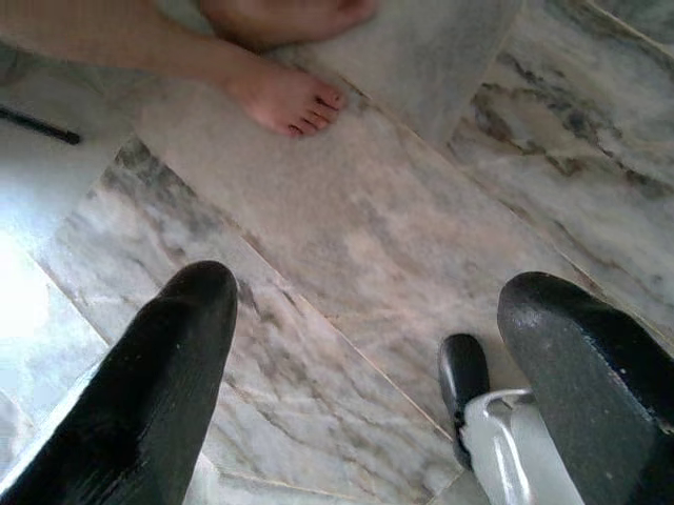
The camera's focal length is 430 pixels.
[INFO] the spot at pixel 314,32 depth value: 666 mm
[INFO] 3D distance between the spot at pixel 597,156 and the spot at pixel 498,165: 139 mm
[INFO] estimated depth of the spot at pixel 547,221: 628 mm
